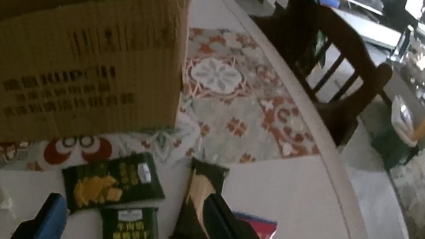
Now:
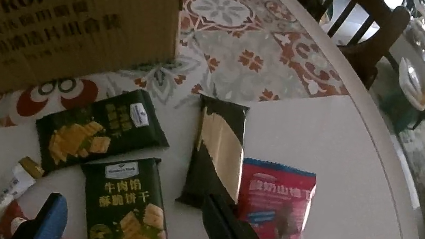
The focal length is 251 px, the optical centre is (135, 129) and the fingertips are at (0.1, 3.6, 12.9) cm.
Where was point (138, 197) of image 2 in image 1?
[141, 235]
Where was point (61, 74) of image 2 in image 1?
[82, 132]
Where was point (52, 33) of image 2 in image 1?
[79, 103]
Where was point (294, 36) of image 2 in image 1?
[277, 101]
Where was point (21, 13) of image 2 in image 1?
[56, 87]
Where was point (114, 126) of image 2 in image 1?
[124, 181]
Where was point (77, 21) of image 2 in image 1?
[101, 97]
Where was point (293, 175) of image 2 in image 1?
[259, 223]
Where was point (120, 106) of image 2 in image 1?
[129, 165]
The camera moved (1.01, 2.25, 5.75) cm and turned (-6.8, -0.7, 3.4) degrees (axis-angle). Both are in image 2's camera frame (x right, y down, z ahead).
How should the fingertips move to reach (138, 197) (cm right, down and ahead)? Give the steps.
Match in image 1: (141, 235)
Lens distortion: too large to triangulate
Estimated depth ≈ 14.1 cm
Right of the camera ≈ 0.1 cm
Down from the camera ≈ 4.0 cm
Offset = (right, down, depth) - fingertips = (0.1, 4.0, 14.1) - (0.1, 3.6, 12.9) = (0.0, 0.4, 1.2) cm
Between the fingers? maybe
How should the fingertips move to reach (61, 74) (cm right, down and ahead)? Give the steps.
Match in image 1: (82, 132)
Lens distortion: too large to triangulate
Estimated depth ≈ 20.6 cm
Right of the camera ≈ -6.4 cm
Down from the camera ≈ -4.7 cm
Offset = (right, down, depth) - fingertips = (-6.4, -4.7, 20.6) - (0.1, 3.6, 12.9) = (-6.5, -8.3, 7.7) cm
Between the fingers? no
